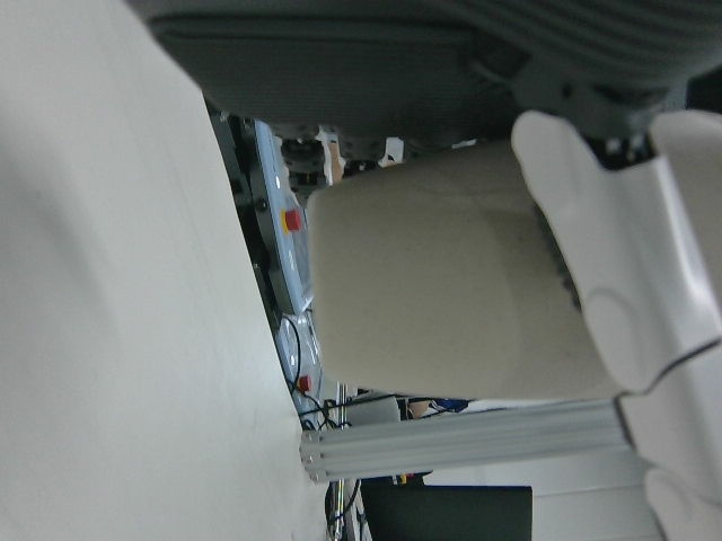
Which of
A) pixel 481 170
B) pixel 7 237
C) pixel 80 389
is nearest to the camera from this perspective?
pixel 481 170

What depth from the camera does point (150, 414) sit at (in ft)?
1.056

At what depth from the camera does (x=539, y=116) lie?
0.252 ft

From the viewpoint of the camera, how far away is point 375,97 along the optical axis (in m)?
0.089

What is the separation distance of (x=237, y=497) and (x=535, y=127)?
0.435m

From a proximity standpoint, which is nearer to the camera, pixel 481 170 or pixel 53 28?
pixel 481 170

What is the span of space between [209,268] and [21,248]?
0.702 feet

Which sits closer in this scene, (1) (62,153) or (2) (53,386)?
(2) (53,386)

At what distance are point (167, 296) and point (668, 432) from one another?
344 millimetres

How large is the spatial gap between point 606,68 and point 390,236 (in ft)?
0.180

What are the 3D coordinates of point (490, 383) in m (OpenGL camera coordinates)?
(0.026, -0.024, -0.107)

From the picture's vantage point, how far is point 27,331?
0.232 meters

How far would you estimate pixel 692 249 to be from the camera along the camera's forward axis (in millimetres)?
72

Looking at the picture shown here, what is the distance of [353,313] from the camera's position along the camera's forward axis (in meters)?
0.113

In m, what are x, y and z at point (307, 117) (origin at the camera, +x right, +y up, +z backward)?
(-0.010, 0.027, -0.094)

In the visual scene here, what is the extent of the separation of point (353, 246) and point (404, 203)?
0.046ft

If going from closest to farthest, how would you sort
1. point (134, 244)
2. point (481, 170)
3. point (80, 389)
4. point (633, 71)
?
point (633, 71), point (481, 170), point (80, 389), point (134, 244)

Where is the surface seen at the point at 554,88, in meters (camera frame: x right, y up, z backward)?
(0.027, 0.025, -0.073)

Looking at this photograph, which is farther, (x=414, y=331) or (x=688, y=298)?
(x=414, y=331)

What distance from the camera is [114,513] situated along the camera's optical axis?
0.272 m

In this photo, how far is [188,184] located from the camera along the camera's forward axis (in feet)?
1.411

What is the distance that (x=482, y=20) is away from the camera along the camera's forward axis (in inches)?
2.52

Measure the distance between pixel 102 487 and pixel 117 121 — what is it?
218 mm
